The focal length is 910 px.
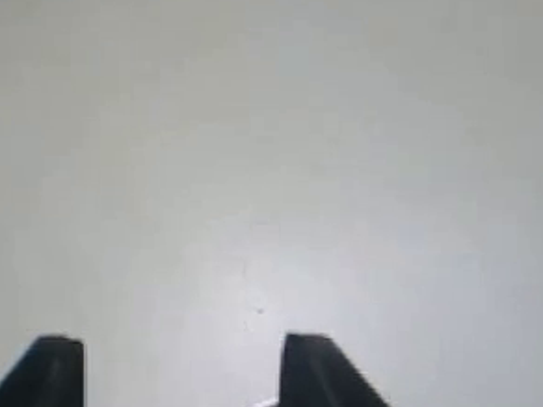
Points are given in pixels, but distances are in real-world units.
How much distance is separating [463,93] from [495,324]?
8.1cm

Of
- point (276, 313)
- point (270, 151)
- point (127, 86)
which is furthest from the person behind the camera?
point (127, 86)

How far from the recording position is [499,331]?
24.6 cm

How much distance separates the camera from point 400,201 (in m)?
0.282

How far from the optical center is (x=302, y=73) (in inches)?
13.12

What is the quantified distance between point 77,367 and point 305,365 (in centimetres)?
2.7

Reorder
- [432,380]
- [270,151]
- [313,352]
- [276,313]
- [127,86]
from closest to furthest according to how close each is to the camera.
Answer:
[313,352]
[432,380]
[276,313]
[270,151]
[127,86]

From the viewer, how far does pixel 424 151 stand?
28.8 cm

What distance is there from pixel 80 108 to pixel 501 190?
7.48 inches

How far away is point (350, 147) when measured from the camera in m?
0.303

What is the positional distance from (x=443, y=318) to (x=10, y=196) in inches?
7.77

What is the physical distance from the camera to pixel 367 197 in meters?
0.288

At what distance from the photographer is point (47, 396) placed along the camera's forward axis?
0.096m

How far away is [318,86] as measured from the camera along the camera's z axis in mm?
326

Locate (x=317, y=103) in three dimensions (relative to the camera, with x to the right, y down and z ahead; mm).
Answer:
(16, -35, 321)

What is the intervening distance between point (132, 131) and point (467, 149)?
138 millimetres

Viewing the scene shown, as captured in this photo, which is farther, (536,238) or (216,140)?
(216,140)

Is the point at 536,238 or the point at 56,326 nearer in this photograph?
the point at 536,238

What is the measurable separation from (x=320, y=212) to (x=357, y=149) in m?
0.025

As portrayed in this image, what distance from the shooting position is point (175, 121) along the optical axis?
0.351 m

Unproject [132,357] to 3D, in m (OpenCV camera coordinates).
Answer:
(-0.045, 0.050, 0.295)

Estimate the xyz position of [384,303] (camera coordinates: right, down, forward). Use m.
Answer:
(0.031, 0.028, 0.265)
